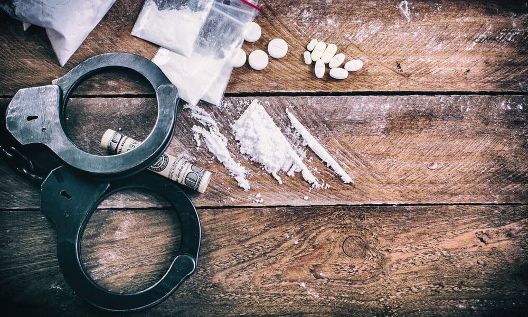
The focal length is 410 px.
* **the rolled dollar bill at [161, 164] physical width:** 1.2 cm
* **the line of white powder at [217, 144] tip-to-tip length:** 6.1 cm
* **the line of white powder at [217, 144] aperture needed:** 1.2 cm
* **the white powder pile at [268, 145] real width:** 2.3 cm
